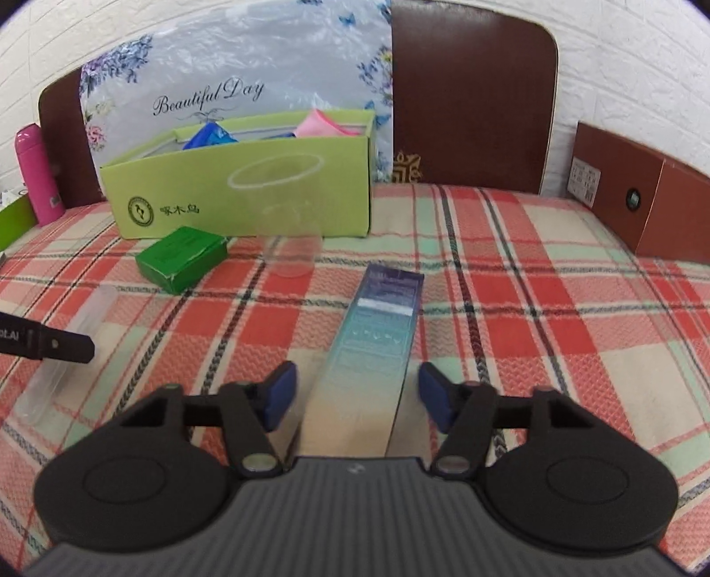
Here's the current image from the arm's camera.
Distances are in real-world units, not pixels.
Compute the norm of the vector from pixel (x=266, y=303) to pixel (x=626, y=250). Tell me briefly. Best guess: 361mm.
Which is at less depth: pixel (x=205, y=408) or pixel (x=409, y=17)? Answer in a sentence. Pixel (x=205, y=408) is closer.
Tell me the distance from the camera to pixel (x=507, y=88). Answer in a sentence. It's roughly 319mm from the lens.
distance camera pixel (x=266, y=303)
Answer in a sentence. I'd say 221mm.
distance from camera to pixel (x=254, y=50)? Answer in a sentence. The camera is 313mm from pixel (x=254, y=50).
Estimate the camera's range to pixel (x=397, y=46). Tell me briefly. Around 306mm.
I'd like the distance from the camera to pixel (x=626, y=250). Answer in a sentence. Its depth is about 267mm.
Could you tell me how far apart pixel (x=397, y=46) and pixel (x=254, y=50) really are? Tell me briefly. 172mm
